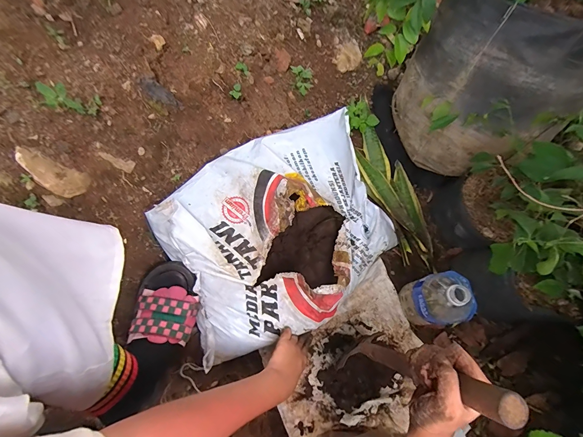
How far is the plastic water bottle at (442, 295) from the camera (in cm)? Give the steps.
Opposite edges: (399, 299), (475, 299)
Physical span ≈ 13.8 cm
Span in the image = 475 - 399 = 76 px
Focal length ≈ 300 px
Distance = focal length · physical span / span in the image = 300 · 13.8 / 76 = 54.5 cm
